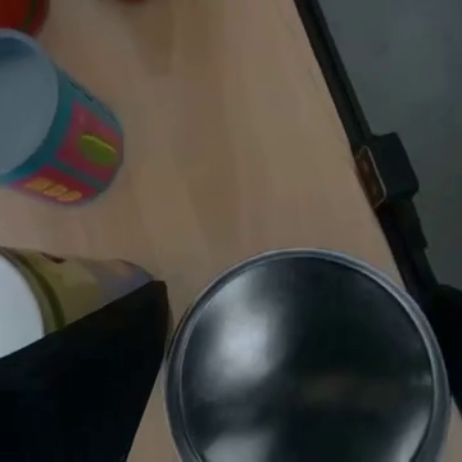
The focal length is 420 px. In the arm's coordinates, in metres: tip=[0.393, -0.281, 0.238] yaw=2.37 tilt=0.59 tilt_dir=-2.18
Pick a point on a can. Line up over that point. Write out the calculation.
Can: pixel (14, 128)
Where the gripper would land: (308, 308)
Error right in the picture ≈ -0.124 m
Error up in the picture ≈ 0.077 m
Picture right, in the arm's axes = (cos(yaw), sin(yaw)) = (cos(2.37), sin(2.37)) = (-0.717, 0.697)
Picture up, in the arm's axes = (-sin(yaw), cos(yaw)) = (-0.697, -0.717)
Move = error right × picture right + error up × picture up = -0.124 × (-0.717, 0.697) + 0.077 × (-0.697, -0.717) = (0.035, -0.142) m
New position = tip + move = (0.393, -0.281) + (0.035, -0.142) = (0.428, -0.423) m
Length of the move = √(0.035² + (-0.142)²) = 0.146 m
Lined up to begin with (within 0.02 m)? 0.146 ≥ 0.02, so no
